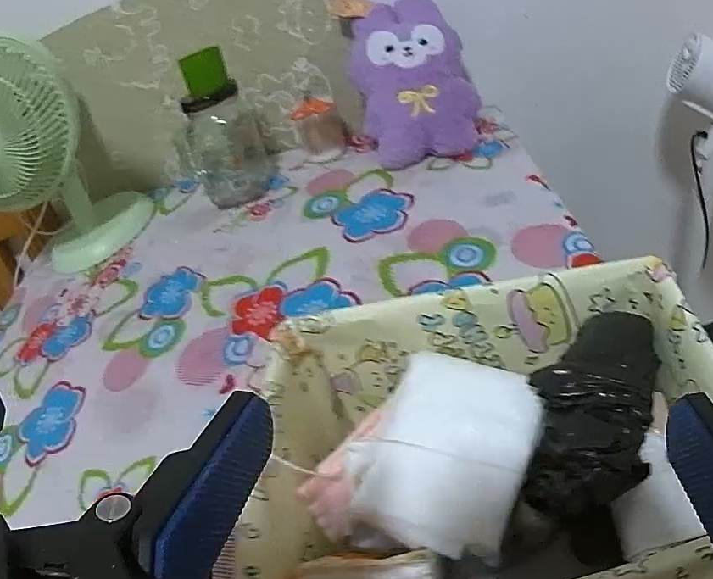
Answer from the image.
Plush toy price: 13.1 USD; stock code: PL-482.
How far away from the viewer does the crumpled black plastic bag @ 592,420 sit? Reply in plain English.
From the viewpoint of this photo, the crumpled black plastic bag @ 592,420 is 0.18m away.

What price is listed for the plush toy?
13.1 USD

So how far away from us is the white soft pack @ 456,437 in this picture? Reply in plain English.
The camera sees the white soft pack @ 456,437 at a depth of 0.20m.

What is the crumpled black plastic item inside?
It is inside the pale yellow patterned box.

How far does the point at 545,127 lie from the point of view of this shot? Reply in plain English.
The range from the camera to the point at 545,127 is 0.71m.

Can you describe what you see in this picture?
A table with a colorful floral cover holds a pale green fan, a glass jar and a purple plush toy, with a patterned box of wrapped items in front of your gripper.

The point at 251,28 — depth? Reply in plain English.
The scene depth at the point at 251,28 is 0.62m.

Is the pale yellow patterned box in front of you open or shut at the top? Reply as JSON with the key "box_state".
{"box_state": "open"}

